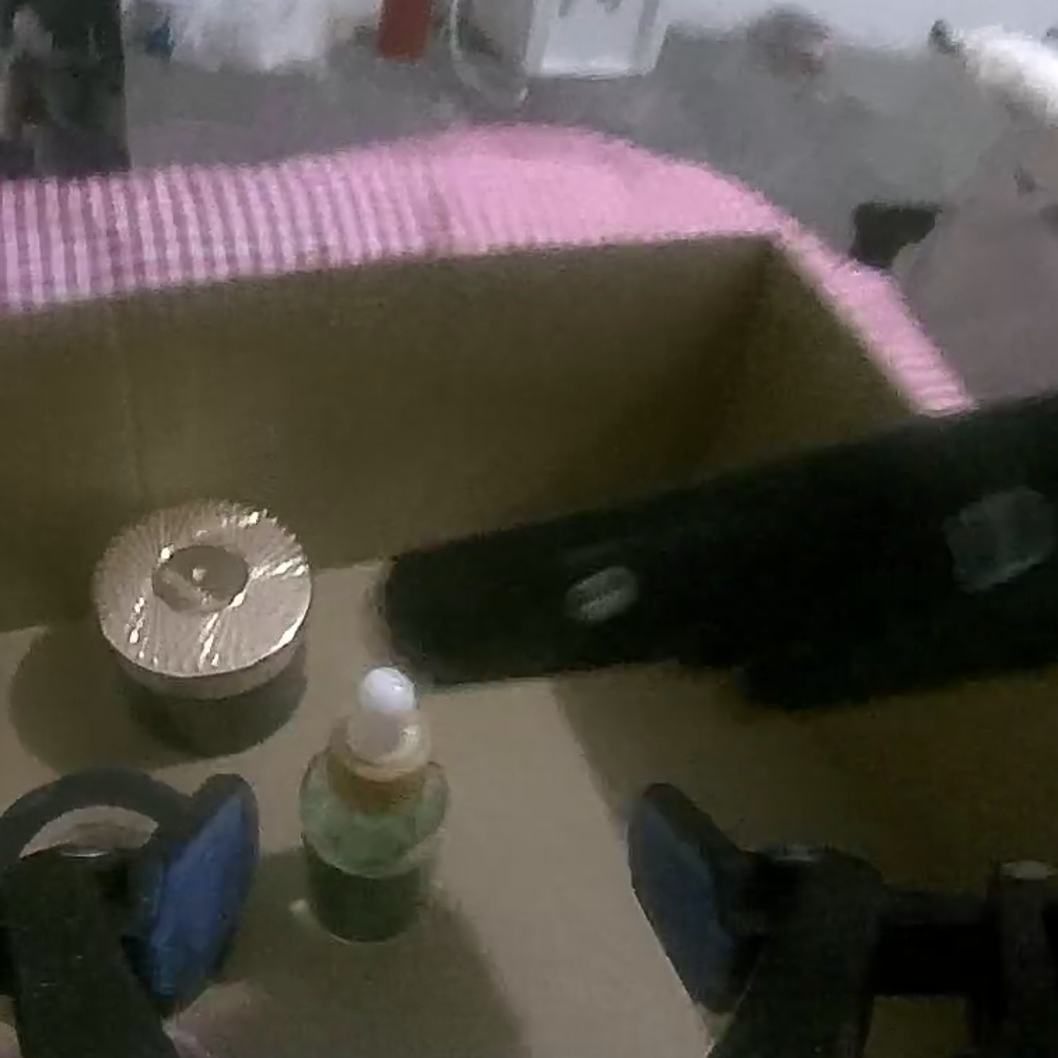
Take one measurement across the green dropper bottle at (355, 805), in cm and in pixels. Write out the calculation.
Real size ≈ 2.9 cm
Endpoints: (301, 805), (447, 805)
Apparent size = 447 − 301 = 146 px
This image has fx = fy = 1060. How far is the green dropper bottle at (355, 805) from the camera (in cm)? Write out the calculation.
Depth = focal length × real size / apparent size = 1060 × 2.9 / 146 = 21.1 cm
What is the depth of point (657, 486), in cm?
33.8
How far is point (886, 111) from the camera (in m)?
1.72
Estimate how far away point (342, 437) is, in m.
0.28
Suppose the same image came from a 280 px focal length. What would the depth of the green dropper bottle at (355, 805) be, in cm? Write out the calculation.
Depth = focal length × real size / apparent size = 280 × 2.9 / 146 = 5.6 cm
